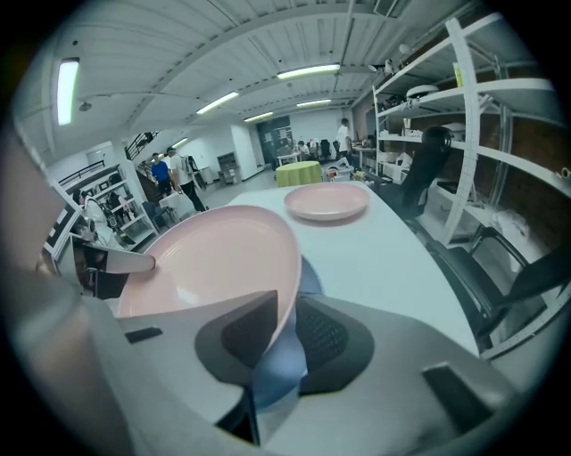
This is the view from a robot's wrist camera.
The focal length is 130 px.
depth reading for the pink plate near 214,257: 157 millimeters
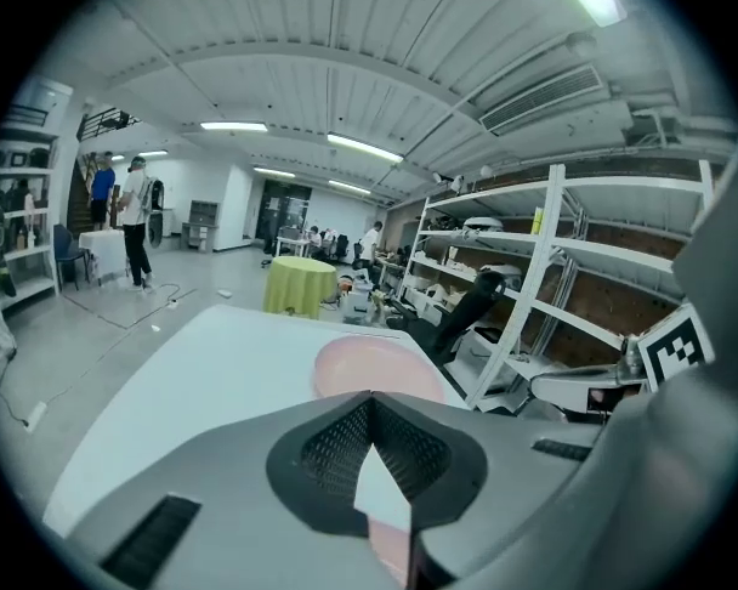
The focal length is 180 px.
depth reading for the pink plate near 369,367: 385 millimeters
